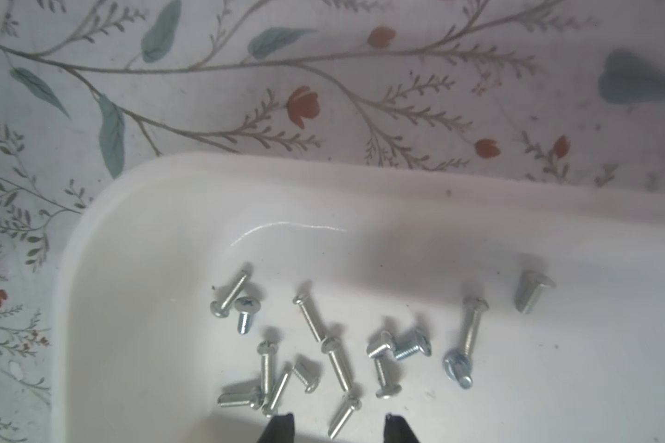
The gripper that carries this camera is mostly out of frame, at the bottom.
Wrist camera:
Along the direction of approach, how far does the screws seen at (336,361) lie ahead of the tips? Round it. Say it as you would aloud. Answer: five centimetres
